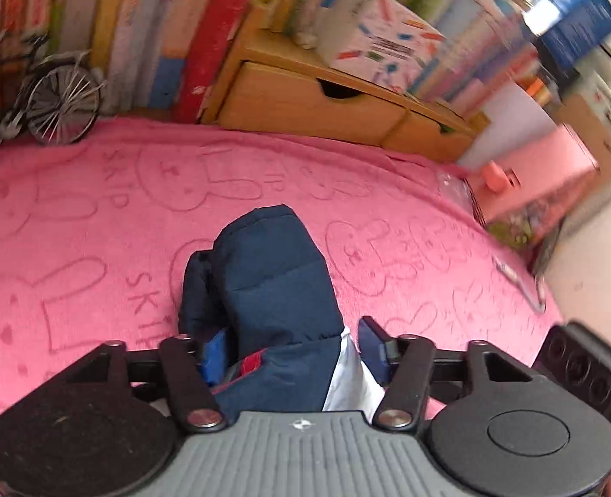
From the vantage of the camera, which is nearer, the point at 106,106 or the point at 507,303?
the point at 106,106

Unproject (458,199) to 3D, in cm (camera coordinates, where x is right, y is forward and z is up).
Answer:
(24.6, 47.6, 7.8)

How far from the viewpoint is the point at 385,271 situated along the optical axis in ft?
0.970

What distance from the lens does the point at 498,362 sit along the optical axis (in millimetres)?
78

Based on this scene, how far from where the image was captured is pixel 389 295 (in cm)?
28.1

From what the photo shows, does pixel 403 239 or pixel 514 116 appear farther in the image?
pixel 514 116

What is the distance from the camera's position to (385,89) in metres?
0.338

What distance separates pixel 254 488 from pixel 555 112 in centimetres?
73.5

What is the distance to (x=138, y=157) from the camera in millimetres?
219

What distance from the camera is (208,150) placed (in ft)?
0.857

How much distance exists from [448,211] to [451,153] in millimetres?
155

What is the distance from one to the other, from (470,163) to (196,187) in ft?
1.686

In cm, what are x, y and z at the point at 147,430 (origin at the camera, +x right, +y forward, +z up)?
(-3.1, 5.2, -3.7)

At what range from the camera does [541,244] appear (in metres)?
0.525

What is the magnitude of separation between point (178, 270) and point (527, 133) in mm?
594

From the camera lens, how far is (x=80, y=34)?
0.165 metres

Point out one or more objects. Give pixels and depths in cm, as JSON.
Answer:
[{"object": "pink bunny-print blanket", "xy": [85, 225], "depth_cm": 17.1}]

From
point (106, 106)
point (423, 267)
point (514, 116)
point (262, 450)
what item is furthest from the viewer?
point (514, 116)
